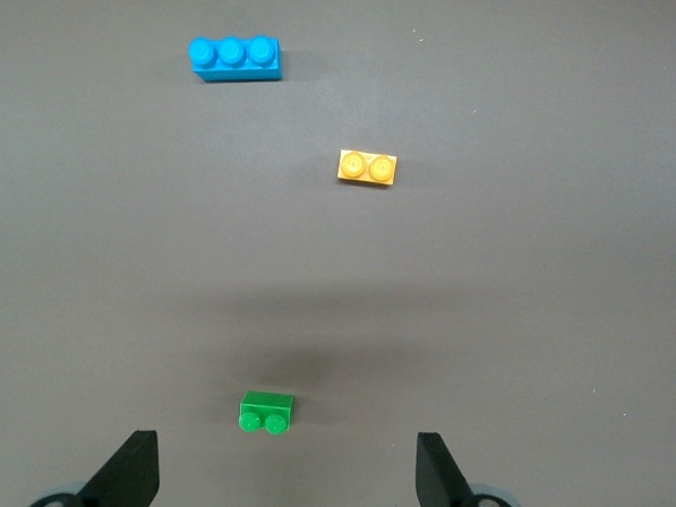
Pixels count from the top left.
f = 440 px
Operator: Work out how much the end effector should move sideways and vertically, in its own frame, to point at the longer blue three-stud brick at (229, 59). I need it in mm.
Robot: 83 millimeters to the left; 265 millimeters up
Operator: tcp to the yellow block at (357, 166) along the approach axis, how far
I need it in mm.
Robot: 324 millimeters
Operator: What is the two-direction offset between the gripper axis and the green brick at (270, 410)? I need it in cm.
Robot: 4.9 centimeters to the left; 13.8 centimeters down
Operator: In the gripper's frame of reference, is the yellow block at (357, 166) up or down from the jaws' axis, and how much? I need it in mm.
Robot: 153 millimeters up
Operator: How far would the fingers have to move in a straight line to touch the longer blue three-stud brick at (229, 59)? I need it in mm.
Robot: 425 millimeters
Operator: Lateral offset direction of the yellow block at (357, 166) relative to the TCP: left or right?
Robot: right
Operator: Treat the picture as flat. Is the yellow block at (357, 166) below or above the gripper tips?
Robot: above
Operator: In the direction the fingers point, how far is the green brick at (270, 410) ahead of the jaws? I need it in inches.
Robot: 14.6 inches
